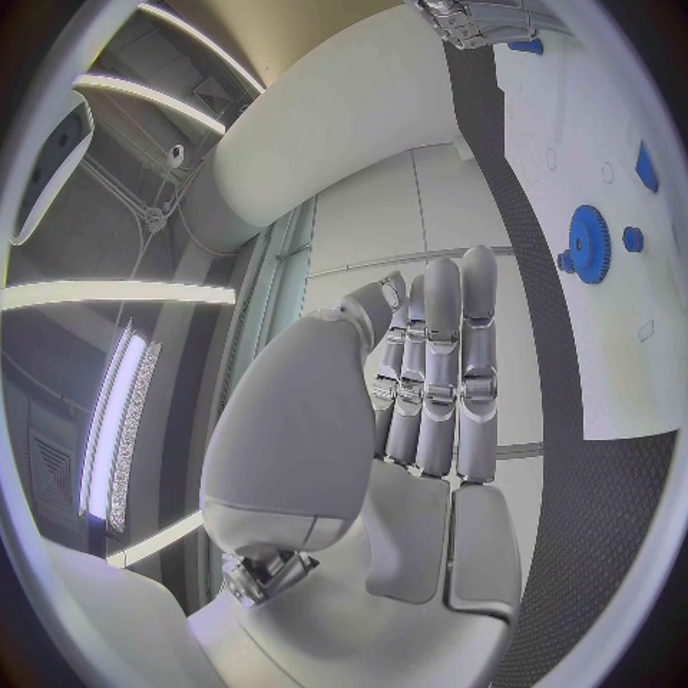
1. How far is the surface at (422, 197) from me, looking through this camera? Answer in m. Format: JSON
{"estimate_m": 1.123}
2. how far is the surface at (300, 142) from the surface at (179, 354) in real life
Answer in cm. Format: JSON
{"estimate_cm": 155.3}
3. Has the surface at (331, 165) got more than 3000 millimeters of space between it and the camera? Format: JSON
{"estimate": false}
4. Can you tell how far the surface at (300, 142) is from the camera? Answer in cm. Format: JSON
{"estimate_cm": 97.3}
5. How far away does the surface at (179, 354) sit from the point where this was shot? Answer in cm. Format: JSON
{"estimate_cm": 124.5}
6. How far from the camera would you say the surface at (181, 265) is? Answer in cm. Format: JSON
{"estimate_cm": 124.0}
